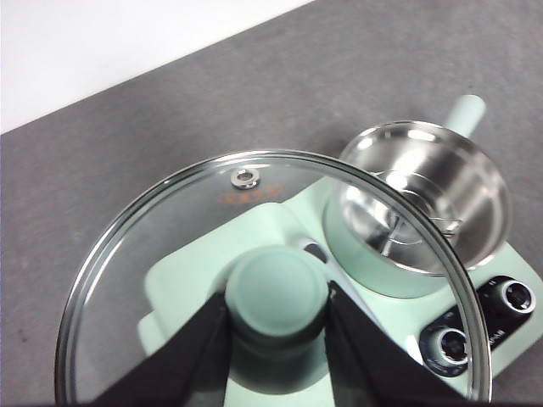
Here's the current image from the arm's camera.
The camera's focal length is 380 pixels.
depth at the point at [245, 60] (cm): 60.3
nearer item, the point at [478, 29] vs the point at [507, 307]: point at [507, 307]
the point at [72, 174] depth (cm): 50.4
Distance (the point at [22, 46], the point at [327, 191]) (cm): 39.3
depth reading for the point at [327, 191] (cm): 43.5
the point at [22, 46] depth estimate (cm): 44.9
